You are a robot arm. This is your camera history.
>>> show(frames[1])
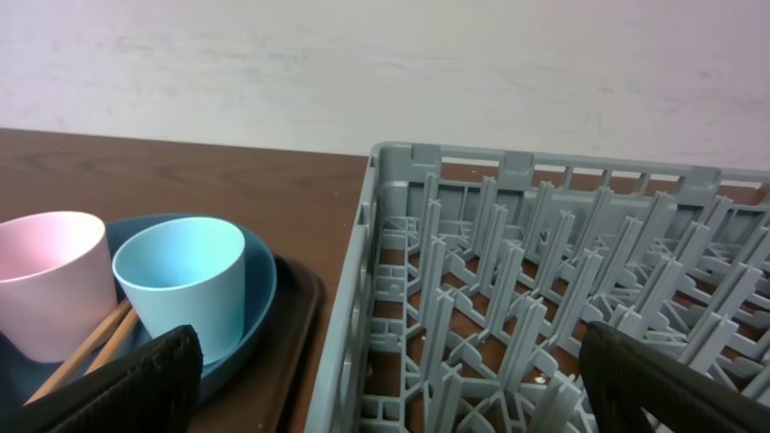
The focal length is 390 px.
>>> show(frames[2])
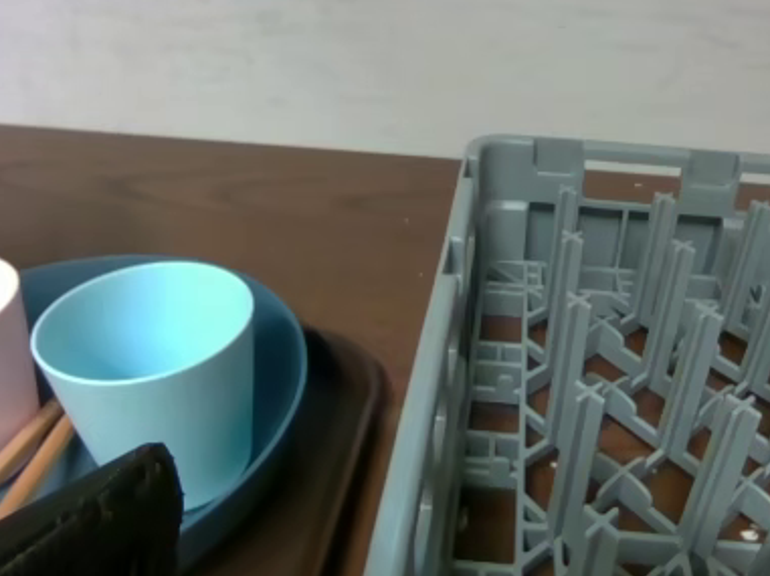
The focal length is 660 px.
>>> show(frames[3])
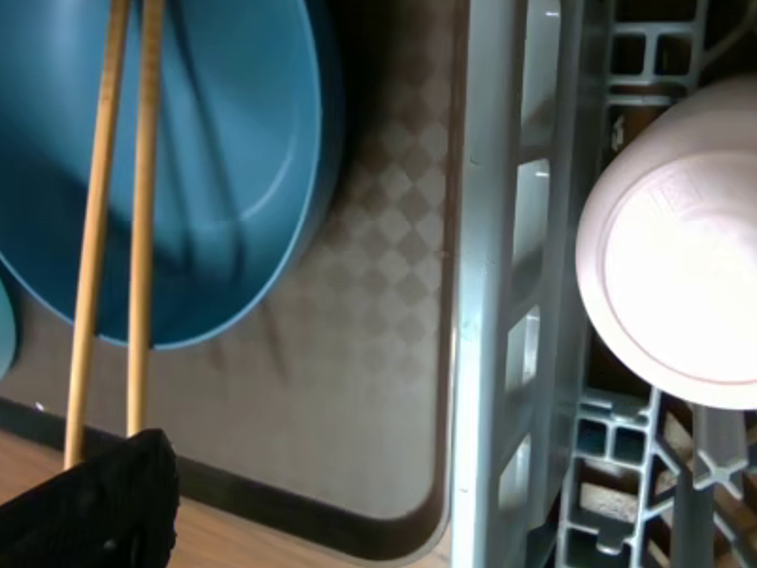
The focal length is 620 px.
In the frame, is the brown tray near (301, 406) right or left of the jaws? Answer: left
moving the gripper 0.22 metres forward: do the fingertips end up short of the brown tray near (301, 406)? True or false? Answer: false
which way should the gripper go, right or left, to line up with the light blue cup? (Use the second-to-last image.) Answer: left
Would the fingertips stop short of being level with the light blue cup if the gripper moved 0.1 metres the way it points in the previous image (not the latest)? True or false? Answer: true
